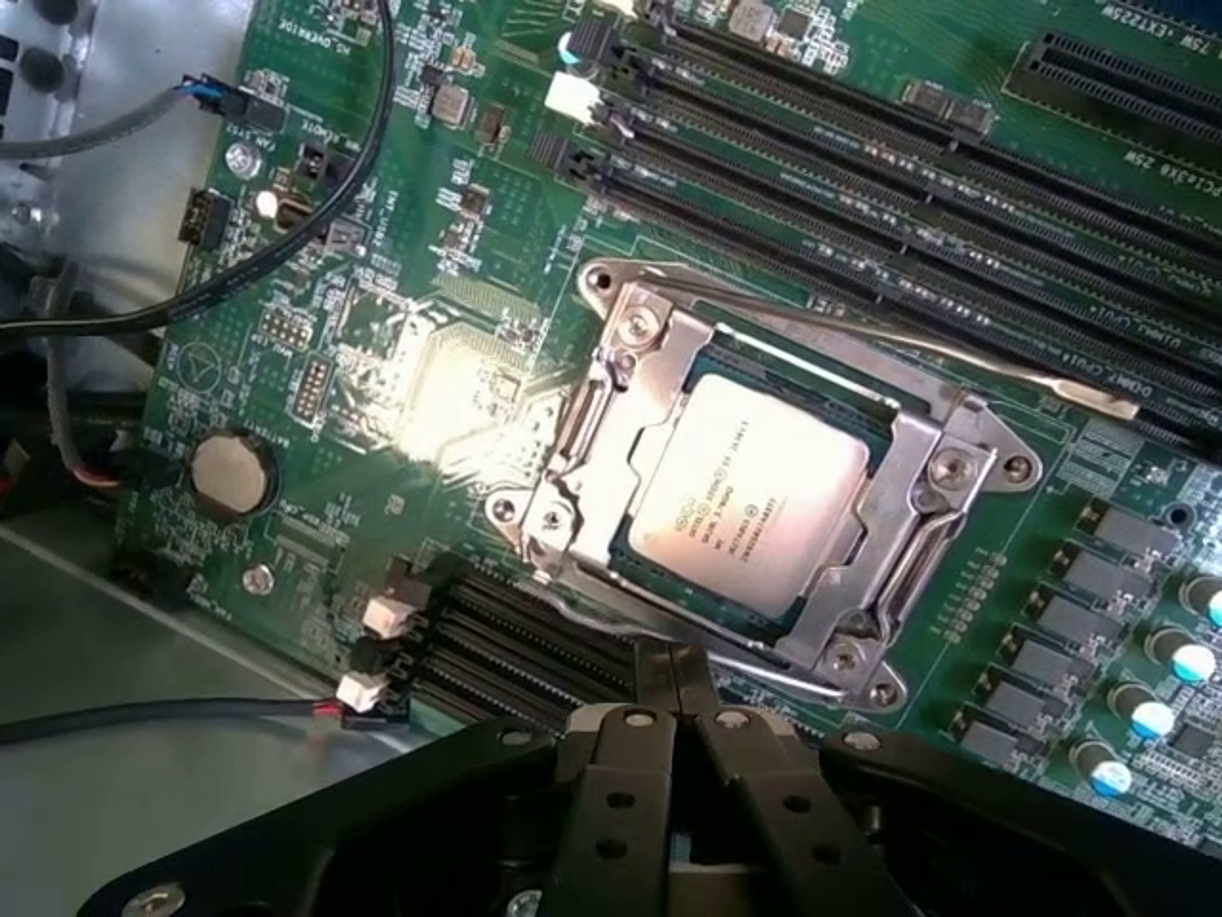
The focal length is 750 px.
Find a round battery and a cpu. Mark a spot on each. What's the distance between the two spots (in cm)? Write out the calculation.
Round battery: pixel (235, 469), depth: about 18.1 cm
Cpu: pixel (753, 488), depth: about 15.5 cm
Gap across the image: about 12.0 cm
Depth gap = 18.1 - 15.5 = 2.6 cm
Distance = sqrt(gap across the image^2 + depth gap^2) = sqrt(12.0^2 + 2.6^2) = 12.3 cm
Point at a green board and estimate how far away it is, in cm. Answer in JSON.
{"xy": [308, 432], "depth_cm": 18.1}
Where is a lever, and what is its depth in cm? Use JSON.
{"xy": [898, 339], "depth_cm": 14.9}
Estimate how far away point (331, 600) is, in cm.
18.8
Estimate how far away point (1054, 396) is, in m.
0.15
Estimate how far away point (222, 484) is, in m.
0.18
